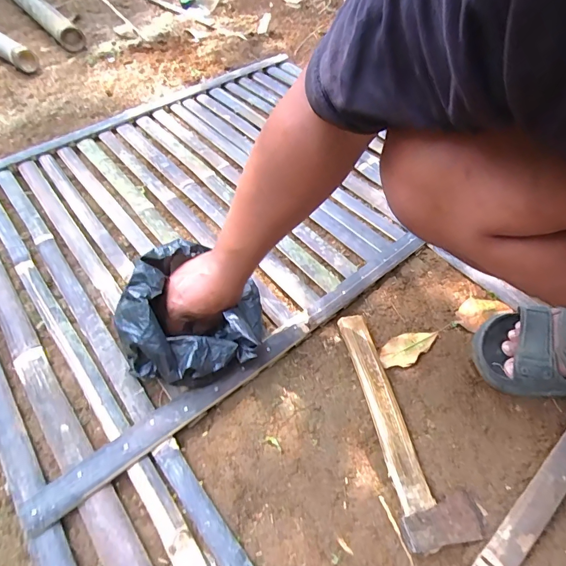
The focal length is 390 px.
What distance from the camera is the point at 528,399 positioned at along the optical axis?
1.618ft

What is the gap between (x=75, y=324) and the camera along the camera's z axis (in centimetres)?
56.2

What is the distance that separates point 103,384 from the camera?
506 millimetres

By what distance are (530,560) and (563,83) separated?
454mm

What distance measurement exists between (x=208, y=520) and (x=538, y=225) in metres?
0.41

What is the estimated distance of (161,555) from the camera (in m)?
0.41

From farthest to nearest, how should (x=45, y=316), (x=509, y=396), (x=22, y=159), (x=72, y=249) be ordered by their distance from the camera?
(x=22, y=159), (x=72, y=249), (x=45, y=316), (x=509, y=396)

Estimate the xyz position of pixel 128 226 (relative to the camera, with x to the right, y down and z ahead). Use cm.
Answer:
(-26.6, -9.9, 67.3)

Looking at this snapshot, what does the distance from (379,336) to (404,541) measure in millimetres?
239

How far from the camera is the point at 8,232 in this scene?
0.66 metres

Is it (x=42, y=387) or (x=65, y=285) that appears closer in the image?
(x=42, y=387)

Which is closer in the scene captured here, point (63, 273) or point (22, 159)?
point (63, 273)

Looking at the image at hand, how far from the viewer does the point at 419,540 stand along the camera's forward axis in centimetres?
39.1

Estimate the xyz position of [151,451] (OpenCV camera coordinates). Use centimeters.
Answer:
(-14.7, 18.9, 45.2)

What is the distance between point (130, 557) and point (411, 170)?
44.4 cm

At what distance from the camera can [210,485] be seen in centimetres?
44.4

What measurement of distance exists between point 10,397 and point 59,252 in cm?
23.0

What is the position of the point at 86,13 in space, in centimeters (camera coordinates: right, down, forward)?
(-67.3, -92.6, 129.9)

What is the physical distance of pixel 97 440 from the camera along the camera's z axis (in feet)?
1.55

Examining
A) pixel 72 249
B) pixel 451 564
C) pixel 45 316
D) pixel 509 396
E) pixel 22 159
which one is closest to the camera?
pixel 451 564

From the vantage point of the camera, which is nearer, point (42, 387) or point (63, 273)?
point (42, 387)

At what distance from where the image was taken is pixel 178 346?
45.0 cm

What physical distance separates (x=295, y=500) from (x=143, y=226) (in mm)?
491
